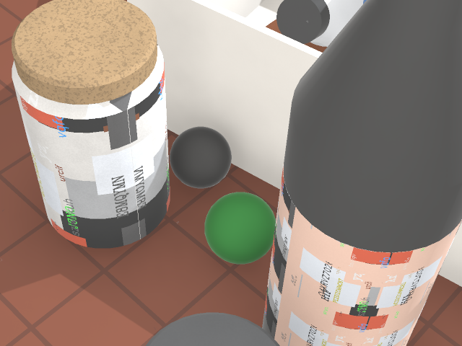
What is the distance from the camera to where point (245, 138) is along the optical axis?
484 millimetres

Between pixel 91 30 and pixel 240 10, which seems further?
pixel 240 10

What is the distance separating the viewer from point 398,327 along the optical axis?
1.113 ft

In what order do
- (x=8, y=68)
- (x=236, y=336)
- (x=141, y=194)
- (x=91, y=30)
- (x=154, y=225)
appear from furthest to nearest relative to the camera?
1. (x=8, y=68)
2. (x=154, y=225)
3. (x=141, y=194)
4. (x=91, y=30)
5. (x=236, y=336)

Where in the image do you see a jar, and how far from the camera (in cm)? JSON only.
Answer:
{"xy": [94, 118], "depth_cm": 37.1}

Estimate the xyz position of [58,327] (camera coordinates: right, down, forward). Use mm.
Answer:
(-97, 87, 427)

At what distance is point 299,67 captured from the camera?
41.4 centimetres

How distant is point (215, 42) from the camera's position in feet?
1.45

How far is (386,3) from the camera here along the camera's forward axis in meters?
0.23

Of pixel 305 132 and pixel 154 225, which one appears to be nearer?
pixel 305 132

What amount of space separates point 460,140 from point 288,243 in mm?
93

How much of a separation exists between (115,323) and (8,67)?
235mm

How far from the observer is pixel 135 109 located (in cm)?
37.9

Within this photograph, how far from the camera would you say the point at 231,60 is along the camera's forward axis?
0.44 metres

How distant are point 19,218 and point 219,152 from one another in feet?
0.43

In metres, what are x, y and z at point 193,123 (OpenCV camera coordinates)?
(-0.025, -0.033, 0.506)

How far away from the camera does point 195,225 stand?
47.6 centimetres

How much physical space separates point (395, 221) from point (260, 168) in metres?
0.23
